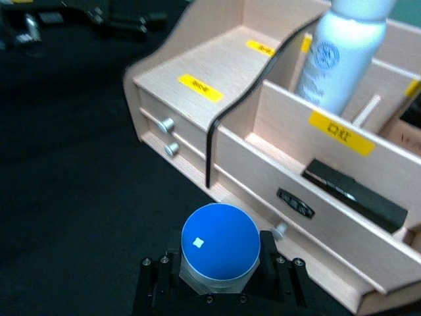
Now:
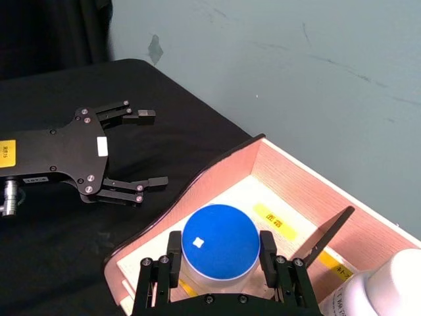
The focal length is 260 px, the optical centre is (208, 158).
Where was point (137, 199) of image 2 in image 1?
[142, 29]
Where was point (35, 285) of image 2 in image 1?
[69, 136]
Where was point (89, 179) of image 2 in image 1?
[98, 11]
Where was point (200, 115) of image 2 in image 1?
hidden
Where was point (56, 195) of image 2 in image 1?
[71, 81]
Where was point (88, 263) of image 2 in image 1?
[109, 120]
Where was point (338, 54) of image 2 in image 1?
out of view
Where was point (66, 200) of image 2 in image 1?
[80, 83]
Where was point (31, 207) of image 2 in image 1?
[51, 90]
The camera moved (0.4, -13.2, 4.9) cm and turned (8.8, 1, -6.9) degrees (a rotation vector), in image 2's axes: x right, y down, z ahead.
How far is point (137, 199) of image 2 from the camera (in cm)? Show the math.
In image 1: (142, 29)
Lens distortion: small
With the camera's turn undone = (142, 29) rotated by (-8.8, -1, 6.9) degrees = (154, 68)
Disparity in y = 68 - 199 = -131 px
Pixels from centre = 68 - 158 = -90 px
Depth = (focal length * move down - pixels from centre * move ahead) / disparity = (260 * (-13.2) - (-90) * 4.9) / (-131) = (-3432 - (-441)) / (-131) = -2991 / (-131) = 22.8 cm
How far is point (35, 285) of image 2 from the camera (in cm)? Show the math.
In image 1: (69, 136)
Lens distortion: small
With the camera's turn undone = (69, 136) rotated by (-8.8, -1, 6.9) degrees = (65, 159)
Disparity in y = 159 - 285 = -126 px
Pixels from centre = 159 - 158 = 1 px
Depth = (focal length * move down - pixels from centre * move ahead) / disparity = (260 * (-13.2) - 1 * 4.9) / (-126) = (-3432 - 4.9) / (-126) = -3436.9 / (-126) = 27.3 cm
